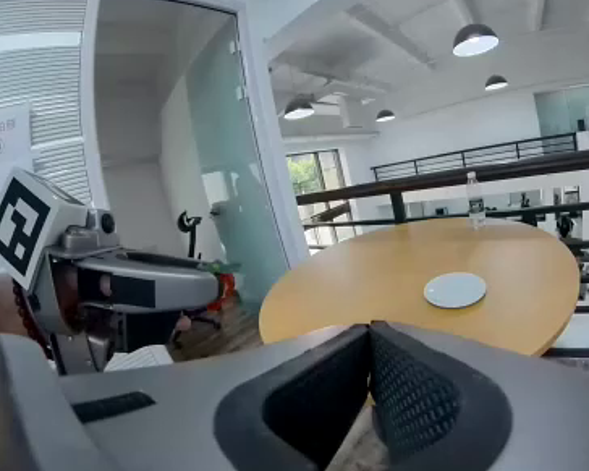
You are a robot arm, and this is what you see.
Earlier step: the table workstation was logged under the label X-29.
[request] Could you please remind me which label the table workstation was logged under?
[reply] X-29
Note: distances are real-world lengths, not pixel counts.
[request] What is the Euclidean distance between point 408,329 and point 319,52? Answer in a sentence.
[reply] The straight-line distance between point 408,329 and point 319,52 is 5.03 m.
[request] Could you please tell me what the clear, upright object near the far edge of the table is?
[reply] It is a clear plastic bottle with a label on it.
[request] State how much farther from the camera point 319,52 is than point 251,70. Answer in a sentence.
[reply] Along the optical axis, point 319,52 is offset behind point 251,70 by 2.39 m.
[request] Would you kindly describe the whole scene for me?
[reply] A gripper is in the foreground, facing a round wooden table with a white disc and a clear bottle on it. Another gripper with a black-and-white marker is on the left, in front of a doorway with a frosted glass door. Behind the table there is a dark railing, and dome-shaped lamps hang from the white ceiling.
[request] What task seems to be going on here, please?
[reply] Possibly handling items on the table
[request] I'd like the distance from the camera to point 235,258. Answer in a sentence.
[reply] From the lens, point 235,258 is about 2.18 m away.
[request] Distance of point 575,177 from the lens? Answer in a sentence.
[reply] Relative to the camera, point 575,177 sits at a depth of 2.76 m.
